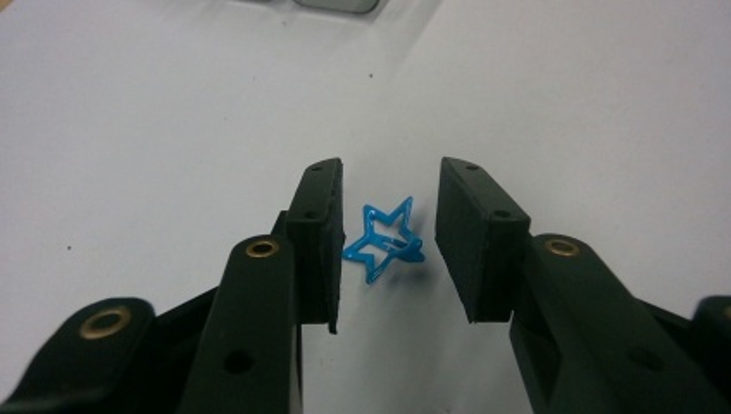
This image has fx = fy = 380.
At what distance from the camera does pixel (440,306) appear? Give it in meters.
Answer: Approximately 0.11 meters.
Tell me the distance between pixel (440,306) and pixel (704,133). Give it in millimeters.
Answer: Best guess: 99 millimeters.
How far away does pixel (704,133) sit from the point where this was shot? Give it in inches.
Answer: Close to 5 inches.
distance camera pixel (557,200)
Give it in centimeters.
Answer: The depth is 12 centimeters.
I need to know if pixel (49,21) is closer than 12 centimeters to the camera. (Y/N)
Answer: N
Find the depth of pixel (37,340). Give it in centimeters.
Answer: I'd say 15 centimeters.
